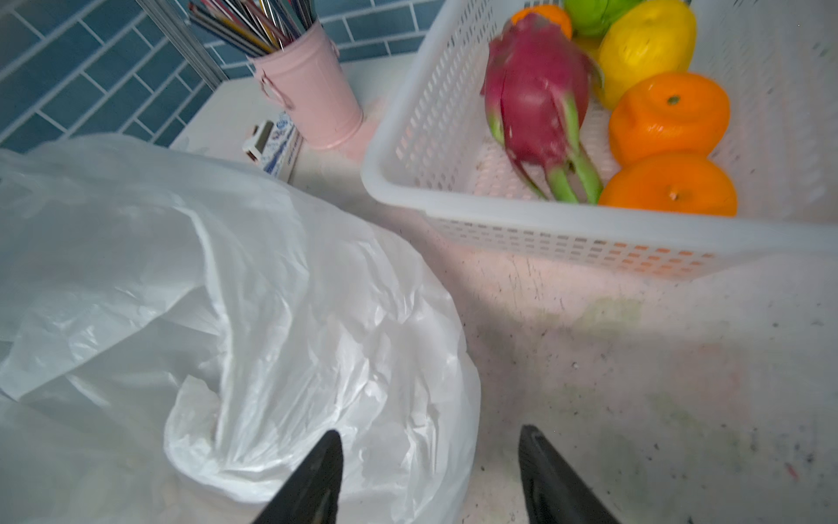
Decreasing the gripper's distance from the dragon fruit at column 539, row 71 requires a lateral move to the right.
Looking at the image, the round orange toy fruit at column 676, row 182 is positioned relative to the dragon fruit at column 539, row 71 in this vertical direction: down.
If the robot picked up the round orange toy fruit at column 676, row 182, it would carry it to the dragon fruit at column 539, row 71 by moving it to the left in the frame.
